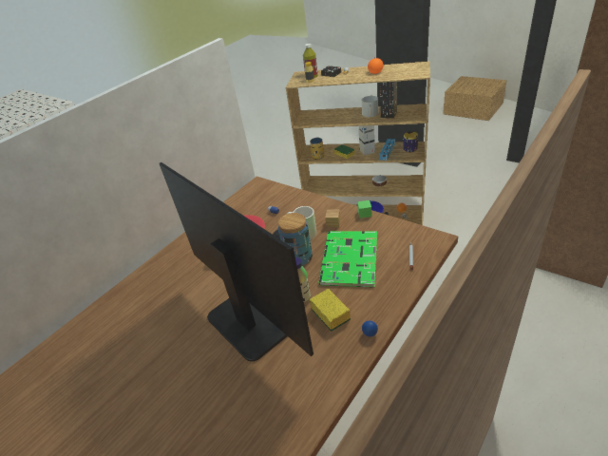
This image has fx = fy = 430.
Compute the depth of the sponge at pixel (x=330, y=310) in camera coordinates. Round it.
About 4 feet
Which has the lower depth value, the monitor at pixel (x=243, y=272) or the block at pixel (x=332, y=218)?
The monitor
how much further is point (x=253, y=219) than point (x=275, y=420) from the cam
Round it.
About 2 feet
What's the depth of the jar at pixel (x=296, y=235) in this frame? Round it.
About 4 feet
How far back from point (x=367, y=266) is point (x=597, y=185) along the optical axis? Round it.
About 2 feet
